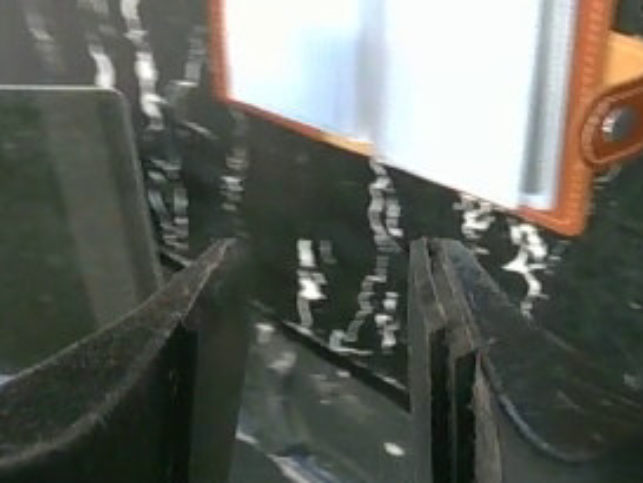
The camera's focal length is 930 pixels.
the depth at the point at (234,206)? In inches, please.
Around 15.2 in.

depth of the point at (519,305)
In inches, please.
I'd estimate 11.7 in.

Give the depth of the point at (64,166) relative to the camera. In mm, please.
Roughly 208 mm from the viewpoint.

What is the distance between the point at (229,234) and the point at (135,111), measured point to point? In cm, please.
7.1 cm

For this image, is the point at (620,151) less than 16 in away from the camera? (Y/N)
Y.

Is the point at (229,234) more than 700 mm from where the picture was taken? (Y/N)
N.

